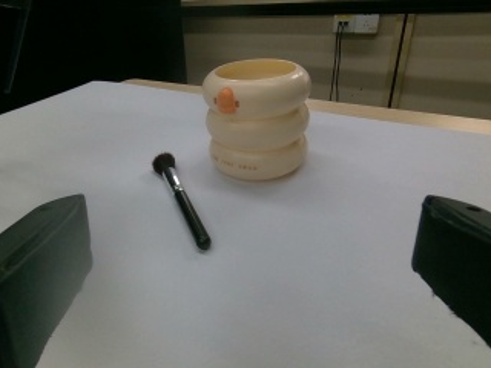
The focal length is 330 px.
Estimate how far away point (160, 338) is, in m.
0.197
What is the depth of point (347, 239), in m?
0.252
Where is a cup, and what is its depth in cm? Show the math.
Pixel: (257, 117)
Edge pixels: (206, 119), (307, 119)
Apparent size = 307 - 206 = 101 px
True size ~ 9.6 cm
Distance = focal length * true size / apparent size = 330 * 9.6 / 101 = 31.4 cm
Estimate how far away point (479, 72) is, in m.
1.246
